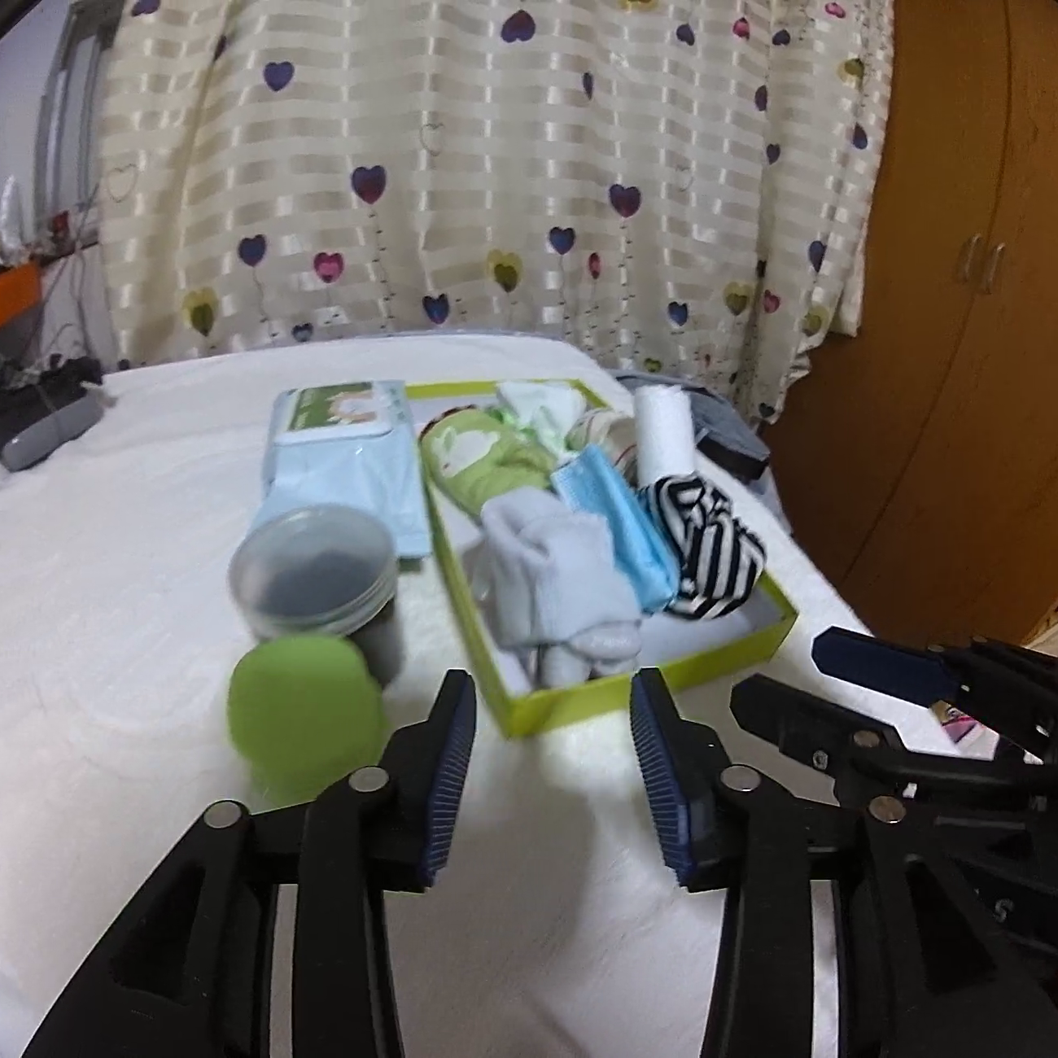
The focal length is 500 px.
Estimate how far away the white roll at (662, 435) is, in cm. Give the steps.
Real span ~ 3.2 cm
Endpoints: (636, 437), (694, 433)
Span in pixels = sqrt((694 - 636)**2 + (437 - 433)**2) = 58 px
Depth = focal length * real span / span in pixels = 500 * 3.2 / 58 = 27.6 cm
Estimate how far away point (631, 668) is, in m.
0.207
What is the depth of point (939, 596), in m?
0.742
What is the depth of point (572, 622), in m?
0.188
